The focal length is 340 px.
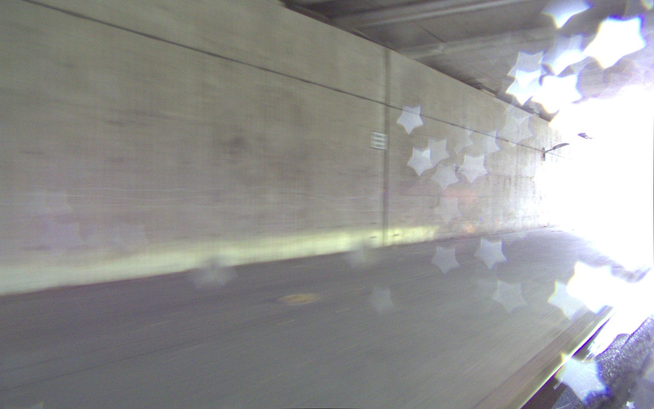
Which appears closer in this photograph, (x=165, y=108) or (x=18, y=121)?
(x=18, y=121)

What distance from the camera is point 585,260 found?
308 inches

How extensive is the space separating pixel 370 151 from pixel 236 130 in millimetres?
3751

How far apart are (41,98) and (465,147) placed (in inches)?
455

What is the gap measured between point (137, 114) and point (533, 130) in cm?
1716

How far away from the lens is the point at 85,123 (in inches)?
189

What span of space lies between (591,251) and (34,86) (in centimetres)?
1243

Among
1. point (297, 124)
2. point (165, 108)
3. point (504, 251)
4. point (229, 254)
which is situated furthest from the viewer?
point (504, 251)

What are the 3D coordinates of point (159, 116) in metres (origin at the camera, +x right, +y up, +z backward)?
(-2.62, 1.31, -5.45)

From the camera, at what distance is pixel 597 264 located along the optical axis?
7.37 m

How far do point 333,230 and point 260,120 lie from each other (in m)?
2.97

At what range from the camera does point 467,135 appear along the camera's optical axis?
12.1m

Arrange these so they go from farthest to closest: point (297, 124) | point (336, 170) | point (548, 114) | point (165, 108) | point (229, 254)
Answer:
point (548, 114) → point (336, 170) → point (297, 124) → point (229, 254) → point (165, 108)

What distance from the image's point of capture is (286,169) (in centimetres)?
705

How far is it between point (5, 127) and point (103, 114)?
1.10 meters

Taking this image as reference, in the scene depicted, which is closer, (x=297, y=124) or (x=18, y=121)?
(x=18, y=121)

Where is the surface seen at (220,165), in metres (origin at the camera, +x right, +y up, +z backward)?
(-1.85, 0.61, -6.11)

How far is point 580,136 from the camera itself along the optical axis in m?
21.8

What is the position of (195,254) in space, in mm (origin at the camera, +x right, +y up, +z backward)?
(-2199, -896, -5862)

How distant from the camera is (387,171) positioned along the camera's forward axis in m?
9.20

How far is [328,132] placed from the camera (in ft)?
25.5

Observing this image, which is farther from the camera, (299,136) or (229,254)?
(299,136)

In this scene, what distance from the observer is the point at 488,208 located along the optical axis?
43.7 feet
